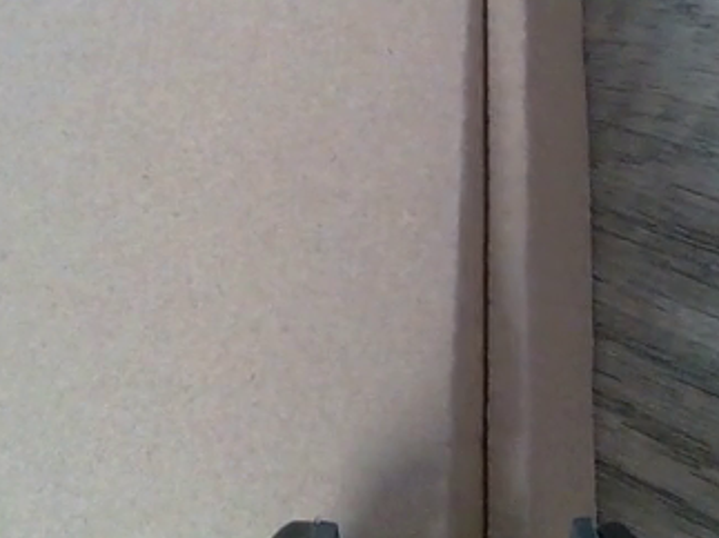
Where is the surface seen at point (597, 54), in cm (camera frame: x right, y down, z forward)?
(3.8, -3.4, 13.6)

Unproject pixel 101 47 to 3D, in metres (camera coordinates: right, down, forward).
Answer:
(-0.040, -0.035, 0.139)

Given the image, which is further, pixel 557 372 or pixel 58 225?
pixel 58 225

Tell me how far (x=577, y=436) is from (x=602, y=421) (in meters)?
0.012

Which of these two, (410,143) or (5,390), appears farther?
(5,390)

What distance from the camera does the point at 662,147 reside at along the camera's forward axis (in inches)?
5.09

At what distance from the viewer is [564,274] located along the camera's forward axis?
0.388 ft

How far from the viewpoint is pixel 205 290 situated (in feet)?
0.392

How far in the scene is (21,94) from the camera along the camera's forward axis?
0.147 metres

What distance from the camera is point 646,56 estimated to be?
132mm

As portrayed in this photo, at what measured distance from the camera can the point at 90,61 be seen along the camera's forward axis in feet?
0.459

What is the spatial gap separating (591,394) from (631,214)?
0.028 metres

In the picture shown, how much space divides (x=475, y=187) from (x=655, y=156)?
0.133 ft

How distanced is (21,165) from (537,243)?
8.5 cm

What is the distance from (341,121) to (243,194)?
17 millimetres

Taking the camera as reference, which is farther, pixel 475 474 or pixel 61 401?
pixel 61 401

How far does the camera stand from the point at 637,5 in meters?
0.133

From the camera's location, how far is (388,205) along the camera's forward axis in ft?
0.355

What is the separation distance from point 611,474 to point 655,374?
17mm

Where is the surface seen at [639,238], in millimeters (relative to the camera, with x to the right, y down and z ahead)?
(43, -5, 130)

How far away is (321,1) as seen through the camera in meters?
0.119
